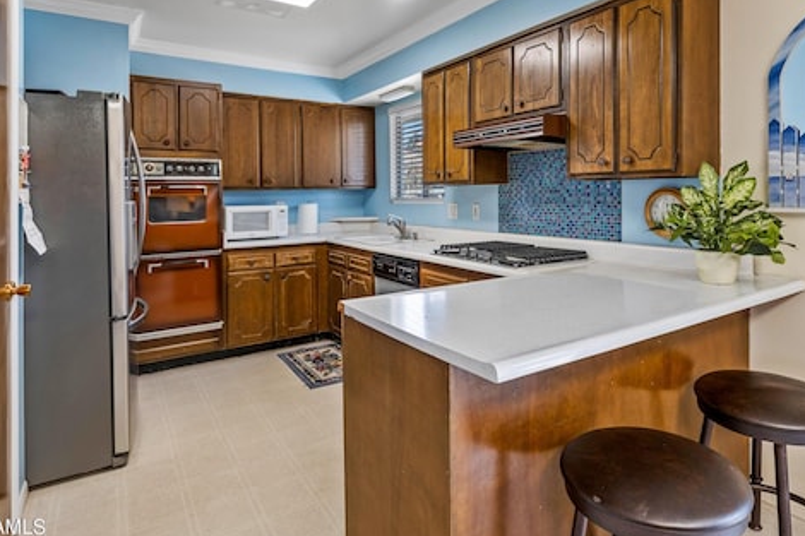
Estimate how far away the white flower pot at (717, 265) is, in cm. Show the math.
Endpoints: (695, 265), (740, 265)
Physical span ~ 17.6 cm
Span in pixels = 740 - 695 = 45 px
Focal length ~ 500 px
Distance from the camera = focal length * physical span / span in pixels = 500 * 17.6 / 45 = 195.6 cm
